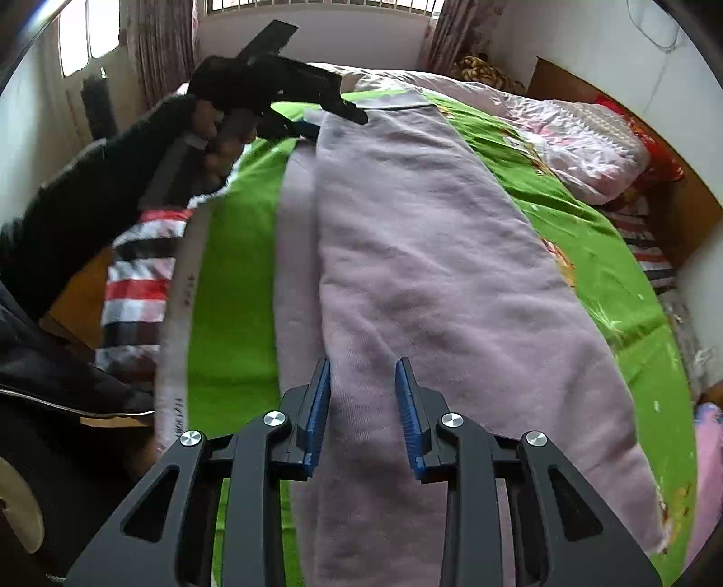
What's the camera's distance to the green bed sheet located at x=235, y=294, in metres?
0.168m.
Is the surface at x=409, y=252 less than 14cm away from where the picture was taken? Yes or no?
no
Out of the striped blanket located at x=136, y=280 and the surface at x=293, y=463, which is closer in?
the surface at x=293, y=463
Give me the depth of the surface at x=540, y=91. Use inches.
Its depth is about 47.4in.
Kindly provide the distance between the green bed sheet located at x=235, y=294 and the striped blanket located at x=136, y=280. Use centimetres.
The distance is about 36.4cm.
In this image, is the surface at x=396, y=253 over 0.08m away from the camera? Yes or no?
yes
